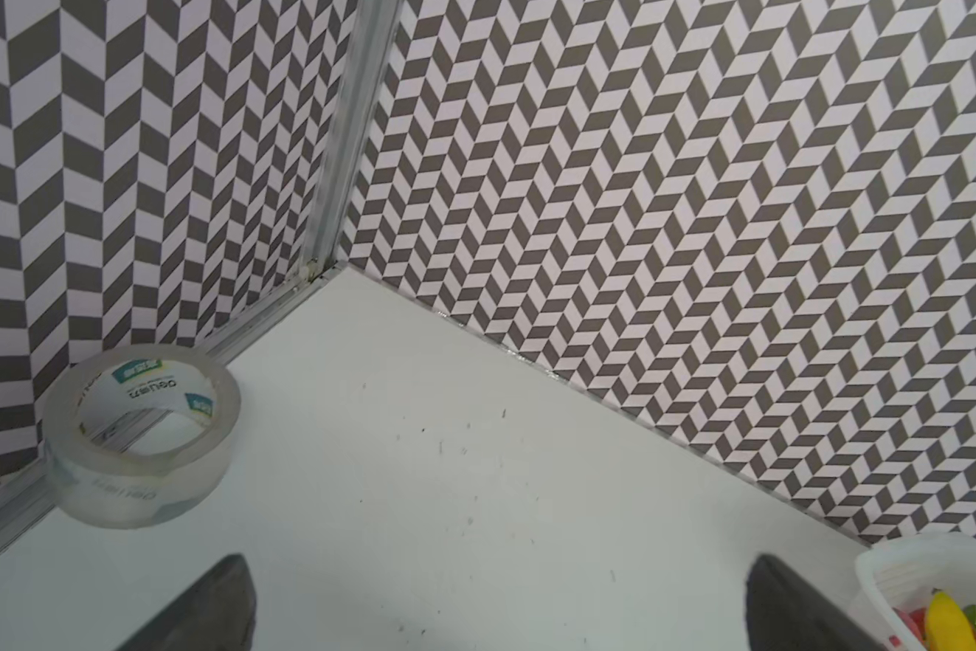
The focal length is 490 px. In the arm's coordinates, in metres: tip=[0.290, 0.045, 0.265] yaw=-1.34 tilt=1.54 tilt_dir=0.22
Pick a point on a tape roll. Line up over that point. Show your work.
Tape roll: at (127, 390)
Spot straight below the gripper: below the image
Offset right in the image ≈ -0.174 m
Offset up in the image ≈ 0.216 m
Image right, in the arm's axes = (cos(yaw), sin(yaw)) = (cos(-1.34), sin(-1.34)) = (0.229, -0.973)
Image up, in the arm's axes = (-sin(yaw), cos(yaw)) = (0.973, 0.229)
Move = offset right * image right + offset up * image up = -0.174 * (0.229, -0.973) + 0.216 * (0.973, 0.229) = (0.170, 0.219) m
Goal = tip + move = (0.290, 0.045) + (0.170, 0.219) = (0.460, 0.264) m
Length of the move = sqrt(0.170^2 + 0.219^2) = 0.277 m
Already lined up (within 0.02 m)? 0.277 >= 0.02, so no
